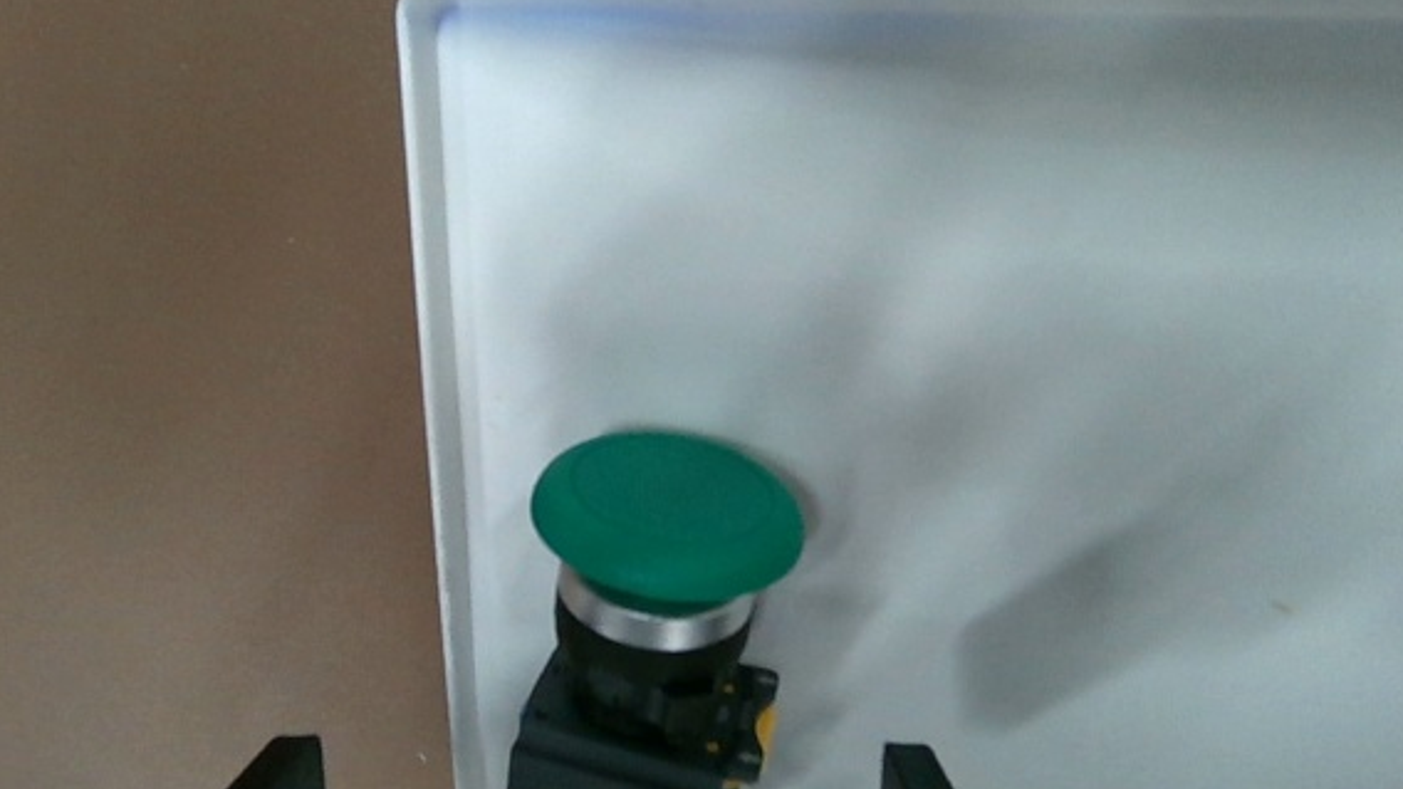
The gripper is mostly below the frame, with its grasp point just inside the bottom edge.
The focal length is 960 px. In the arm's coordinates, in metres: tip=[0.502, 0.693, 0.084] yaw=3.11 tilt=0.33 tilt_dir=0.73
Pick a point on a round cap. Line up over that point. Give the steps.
Round cap: at (671, 520)
Where the gripper would land: (652, 671)
Offset right in the image ≈ 0.001 m
Offset up in the image ≈ 0.027 m
Image right, in the arm's axes = (cos(yaw), sin(yaw)) = (cos(3.11), sin(3.11)) = (-1.000, 0.032)
Image up, in the arm's axes = (-sin(yaw), cos(yaw)) = (-0.032, -1.000)
Move = offset right * image right + offset up * image up = 0.001 * (-1.000, 0.032) + 0.027 * (-0.032, -1.000) = (-0.002, -0.027) m
New position = tip + move = (0.502, 0.693) + (-0.002, -0.027) = (0.500, 0.666) m
Distance to move = sqrt((-0.002)^2 + (-0.027)^2) = 0.027 m
Lined up already (within 0.02 m)? 0.027 >= 0.02, so no
